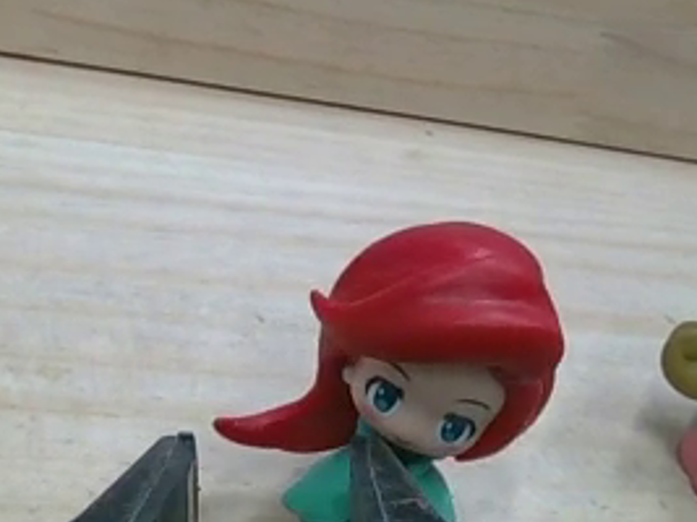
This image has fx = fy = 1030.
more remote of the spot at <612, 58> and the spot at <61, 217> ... The spot at <612, 58>.
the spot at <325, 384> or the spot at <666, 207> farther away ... The spot at <666, 207>.
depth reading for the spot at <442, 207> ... 27.0 centimeters.
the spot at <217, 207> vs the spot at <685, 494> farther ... The spot at <217, 207>.
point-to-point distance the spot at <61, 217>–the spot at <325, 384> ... 9.6 centimeters.
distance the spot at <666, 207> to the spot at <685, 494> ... 13.3 centimeters.
